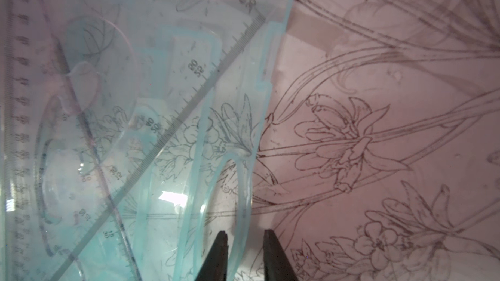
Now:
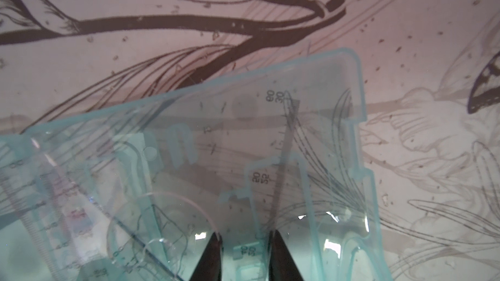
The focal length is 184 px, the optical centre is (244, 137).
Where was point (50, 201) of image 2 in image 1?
out of view
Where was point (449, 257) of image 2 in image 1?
[394, 65]
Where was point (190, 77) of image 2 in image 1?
out of view
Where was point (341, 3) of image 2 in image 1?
out of view
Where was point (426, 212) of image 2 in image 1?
out of view
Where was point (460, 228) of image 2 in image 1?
[413, 23]
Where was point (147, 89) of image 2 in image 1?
out of view
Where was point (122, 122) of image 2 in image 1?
out of view
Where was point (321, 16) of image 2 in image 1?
out of view
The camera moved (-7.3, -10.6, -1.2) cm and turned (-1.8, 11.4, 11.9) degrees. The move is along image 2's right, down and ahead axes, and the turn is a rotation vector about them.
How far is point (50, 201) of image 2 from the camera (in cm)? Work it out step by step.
Match in image 1: out of view, so can't triangulate
Depth by eye ≈ 9.7 cm
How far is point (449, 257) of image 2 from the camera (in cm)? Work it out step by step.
Match in image 1: (394, 65)
Lens distortion: small, but non-square pixels can throw off triangulation
Depth by eye ≈ 10.2 cm
